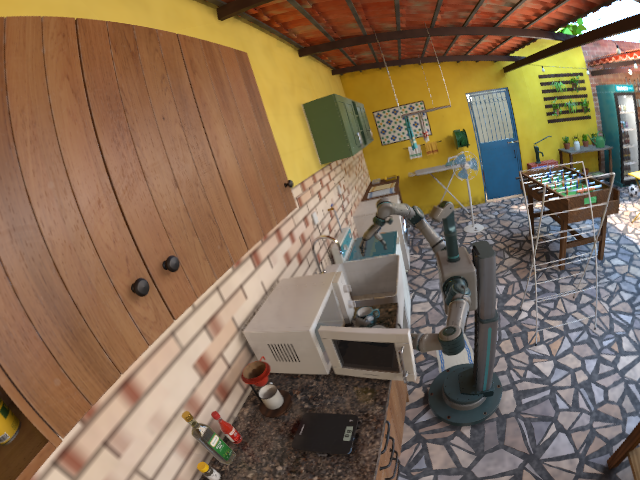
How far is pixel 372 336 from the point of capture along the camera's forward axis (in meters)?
0.941

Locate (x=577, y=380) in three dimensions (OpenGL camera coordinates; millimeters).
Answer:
(1803, -984, -1264)

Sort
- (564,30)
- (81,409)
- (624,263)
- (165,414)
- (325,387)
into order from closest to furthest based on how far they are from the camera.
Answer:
(81,409)
(165,414)
(325,387)
(624,263)
(564,30)

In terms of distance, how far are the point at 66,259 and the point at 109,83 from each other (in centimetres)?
36.5

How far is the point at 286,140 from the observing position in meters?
2.034

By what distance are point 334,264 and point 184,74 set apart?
1.860 meters

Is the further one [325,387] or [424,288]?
[424,288]

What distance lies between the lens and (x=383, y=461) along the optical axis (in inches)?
36.47

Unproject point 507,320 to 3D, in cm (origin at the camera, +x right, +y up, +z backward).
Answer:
(167.4, -71.9, -212.5)

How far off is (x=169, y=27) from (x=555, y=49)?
371.6cm

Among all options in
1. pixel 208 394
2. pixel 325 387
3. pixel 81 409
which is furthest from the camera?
pixel 325 387

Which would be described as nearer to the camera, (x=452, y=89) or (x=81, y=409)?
(x=81, y=409)

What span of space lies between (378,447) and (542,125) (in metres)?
5.655

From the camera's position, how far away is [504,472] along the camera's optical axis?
3.313 feet

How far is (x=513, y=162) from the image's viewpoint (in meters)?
4.337

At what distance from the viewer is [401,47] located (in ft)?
10.213

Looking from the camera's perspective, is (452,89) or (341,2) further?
(452,89)

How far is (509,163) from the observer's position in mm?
4370

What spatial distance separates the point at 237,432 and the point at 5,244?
0.997 m

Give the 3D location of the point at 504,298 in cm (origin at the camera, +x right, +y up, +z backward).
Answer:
(181.7, -57.6, -239.4)

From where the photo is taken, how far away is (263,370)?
1030 mm

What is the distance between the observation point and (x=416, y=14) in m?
1.979

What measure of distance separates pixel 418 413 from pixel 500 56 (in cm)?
473.3
